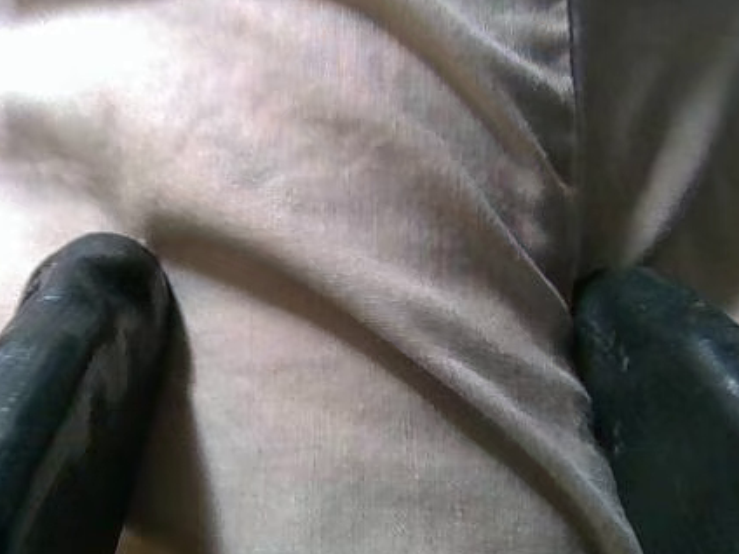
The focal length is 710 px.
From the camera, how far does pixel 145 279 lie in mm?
86

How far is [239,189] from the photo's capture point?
8.9cm

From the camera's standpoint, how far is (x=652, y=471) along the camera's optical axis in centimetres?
7.8

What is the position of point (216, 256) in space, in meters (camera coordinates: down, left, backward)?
(-0.003, 0.020, -0.091)

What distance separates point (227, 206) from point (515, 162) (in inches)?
1.48

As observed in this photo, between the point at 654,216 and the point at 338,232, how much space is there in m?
0.05

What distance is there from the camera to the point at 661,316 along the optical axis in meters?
0.08

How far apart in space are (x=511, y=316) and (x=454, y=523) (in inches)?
1.02

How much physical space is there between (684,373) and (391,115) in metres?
0.04

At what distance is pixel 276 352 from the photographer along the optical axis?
8.9cm

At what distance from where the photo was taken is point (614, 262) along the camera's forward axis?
99 mm

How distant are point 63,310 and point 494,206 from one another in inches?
2.06

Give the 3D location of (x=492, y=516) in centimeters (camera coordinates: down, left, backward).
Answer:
(2.9, -1.5, -8.4)

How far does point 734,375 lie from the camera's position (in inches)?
2.66

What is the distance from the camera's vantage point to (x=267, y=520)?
85 millimetres

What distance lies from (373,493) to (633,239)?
0.05 metres

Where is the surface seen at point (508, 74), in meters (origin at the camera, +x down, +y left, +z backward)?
(-0.026, -0.018, -0.088)

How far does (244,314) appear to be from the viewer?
0.09 m
